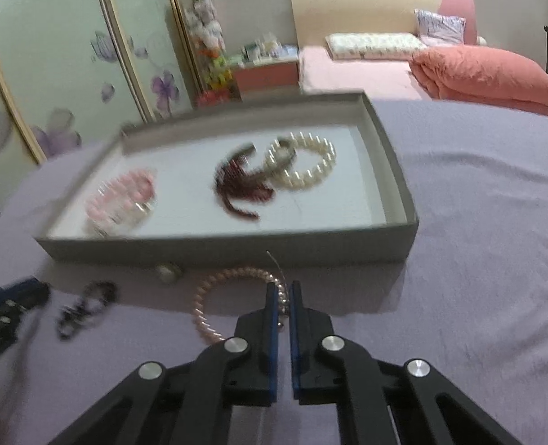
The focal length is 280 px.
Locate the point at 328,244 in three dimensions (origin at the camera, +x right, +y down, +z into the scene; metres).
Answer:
(0.030, 0.012, 0.148)

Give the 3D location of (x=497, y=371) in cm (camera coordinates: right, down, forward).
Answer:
(11.8, 8.0, 9.3)

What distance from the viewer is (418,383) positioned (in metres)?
0.057

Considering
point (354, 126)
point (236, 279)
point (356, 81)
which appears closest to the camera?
point (236, 279)

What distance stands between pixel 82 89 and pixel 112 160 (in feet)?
3.406

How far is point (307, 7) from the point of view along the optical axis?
1.522m

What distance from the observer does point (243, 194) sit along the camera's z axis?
22.0 cm

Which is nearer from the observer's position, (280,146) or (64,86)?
(280,146)

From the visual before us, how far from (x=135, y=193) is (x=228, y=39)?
209.9 centimetres

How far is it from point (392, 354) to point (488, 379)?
0.059 m

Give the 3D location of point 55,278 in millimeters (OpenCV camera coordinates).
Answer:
(-210, 53, 200)

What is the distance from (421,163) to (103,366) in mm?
297

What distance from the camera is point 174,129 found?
0.324 metres

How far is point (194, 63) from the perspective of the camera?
1.873 meters

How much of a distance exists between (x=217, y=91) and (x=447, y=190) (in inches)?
79.76

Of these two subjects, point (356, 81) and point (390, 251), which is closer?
point (390, 251)

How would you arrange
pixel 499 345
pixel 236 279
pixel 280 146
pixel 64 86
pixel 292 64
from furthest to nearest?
pixel 292 64
pixel 64 86
pixel 280 146
pixel 236 279
pixel 499 345

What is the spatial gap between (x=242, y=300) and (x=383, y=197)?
0.124 meters

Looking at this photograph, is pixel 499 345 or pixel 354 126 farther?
pixel 354 126

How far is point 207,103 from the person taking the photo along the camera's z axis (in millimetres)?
1807

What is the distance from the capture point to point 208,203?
0.745 ft

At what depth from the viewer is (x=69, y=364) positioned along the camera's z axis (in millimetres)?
138

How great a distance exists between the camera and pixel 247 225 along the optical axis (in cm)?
20.1
